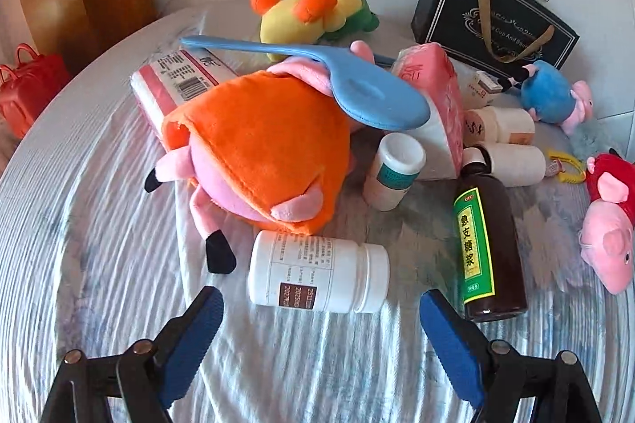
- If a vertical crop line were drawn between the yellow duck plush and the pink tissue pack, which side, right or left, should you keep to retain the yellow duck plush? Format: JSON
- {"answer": "left"}
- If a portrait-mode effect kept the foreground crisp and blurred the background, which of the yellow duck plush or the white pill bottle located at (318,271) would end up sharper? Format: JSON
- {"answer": "the white pill bottle"}
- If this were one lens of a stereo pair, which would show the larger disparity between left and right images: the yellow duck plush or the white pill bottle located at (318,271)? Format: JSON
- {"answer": "the white pill bottle"}
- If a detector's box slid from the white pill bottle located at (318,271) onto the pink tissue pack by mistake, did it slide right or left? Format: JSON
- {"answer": "right"}
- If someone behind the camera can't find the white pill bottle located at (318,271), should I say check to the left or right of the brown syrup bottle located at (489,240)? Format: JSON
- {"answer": "left"}
